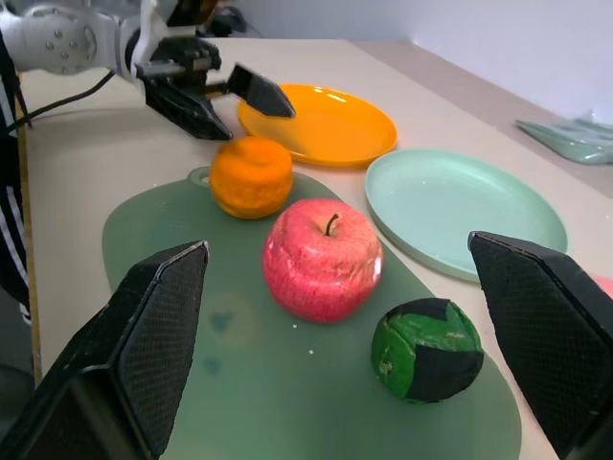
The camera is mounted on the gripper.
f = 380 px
Operator: Going by depth from the camera, is point (403,128) the nearer one relative to point (48,277)?
Robot: no
Operator: What's the distance to point (285,306) from the camera position (m)?
Robot: 0.238
Operator: Tell me how far into the scene point (122,24) sits, measured from the camera. I need it in m.
Robot: 0.307
